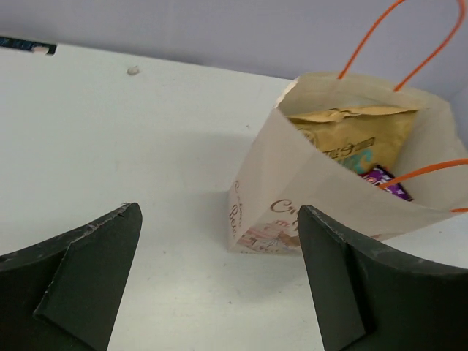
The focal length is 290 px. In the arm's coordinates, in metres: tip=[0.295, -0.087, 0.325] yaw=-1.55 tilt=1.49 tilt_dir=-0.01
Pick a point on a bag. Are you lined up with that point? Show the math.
Bag: pixel (285, 175)
Where the gripper would land if it went straight down: (163, 310)
Gap right in the image ≈ 0.086 m
Gap up in the image ≈ 0.092 m
Image right, in the arm's axes = (cos(yaw), sin(yaw)) = (cos(-1.55), sin(-1.55)) = (0.021, -1.000)
Image up, in the arm's axes = (-sin(yaw), cos(yaw)) = (1.000, 0.021)
Move = gap right · image right + gap up · image up = 0.086 · (0.021, -1.000) + 0.092 · (1.000, 0.021) = (0.094, -0.084) m
Goal = tip + move = (0.295, -0.087) + (0.094, -0.084) = (0.389, -0.171) m
Length of the move = √(0.094² + (-0.084)²) = 0.126 m
Lined up (within 0.02 m)? 0.126 ≥ 0.02, so no
